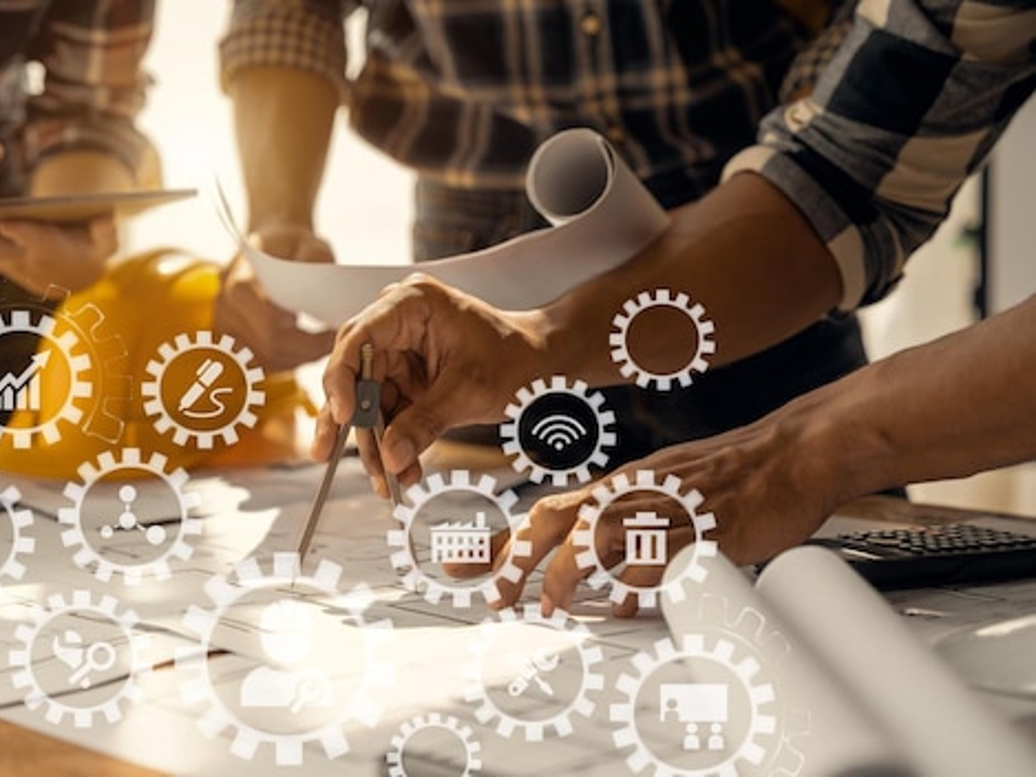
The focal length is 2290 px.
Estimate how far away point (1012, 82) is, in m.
1.47
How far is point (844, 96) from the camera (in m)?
1.49
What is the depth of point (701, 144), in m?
1.76
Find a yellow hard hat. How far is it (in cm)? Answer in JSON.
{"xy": [122, 374], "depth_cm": 156.1}
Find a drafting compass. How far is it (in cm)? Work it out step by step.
Location: (358, 422)
Edge pixels: (303, 559), (372, 345)
Size in the image = √((372 − 303)² + (559 − 345)²) = 225 px
True size ≈ 12.9 cm
Distance = focal length × true size / size in the image = 2290 × 12.9 / 225 = 131.3 cm
